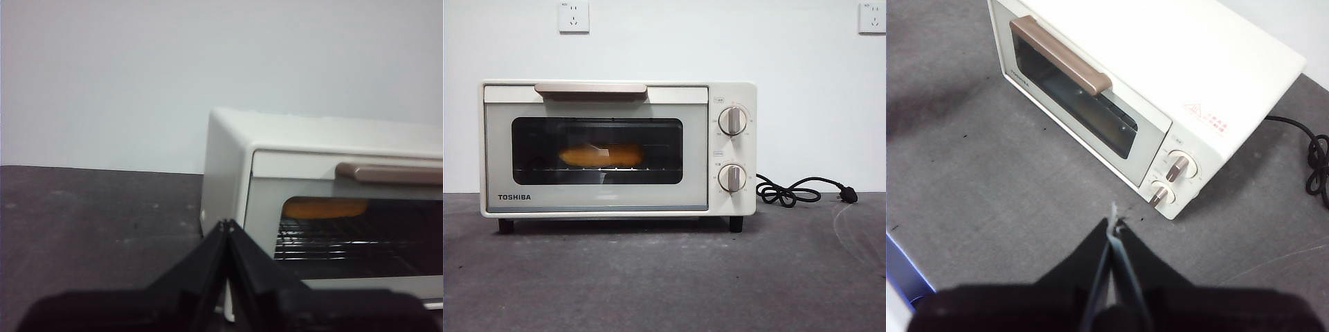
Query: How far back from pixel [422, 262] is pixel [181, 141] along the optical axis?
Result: 39.5 centimetres
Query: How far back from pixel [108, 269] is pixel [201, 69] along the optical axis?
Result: 31.6 centimetres
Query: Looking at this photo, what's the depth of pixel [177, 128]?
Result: 74.0 centimetres
